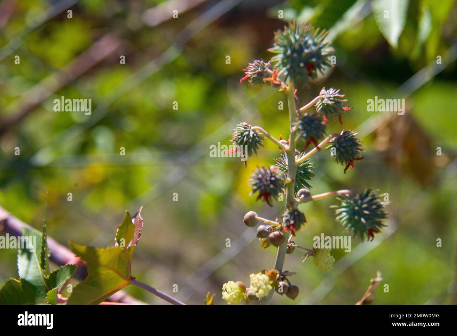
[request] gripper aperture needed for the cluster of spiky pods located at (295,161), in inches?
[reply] 2.1 inches
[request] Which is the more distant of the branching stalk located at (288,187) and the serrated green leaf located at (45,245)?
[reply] The serrated green leaf
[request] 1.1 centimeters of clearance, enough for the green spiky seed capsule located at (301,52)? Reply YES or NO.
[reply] NO
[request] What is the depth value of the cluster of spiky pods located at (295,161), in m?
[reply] 0.268 meters
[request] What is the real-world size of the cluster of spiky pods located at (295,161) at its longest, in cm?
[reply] 11.3 centimeters
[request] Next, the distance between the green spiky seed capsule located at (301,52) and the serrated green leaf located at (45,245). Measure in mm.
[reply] 151 millimeters
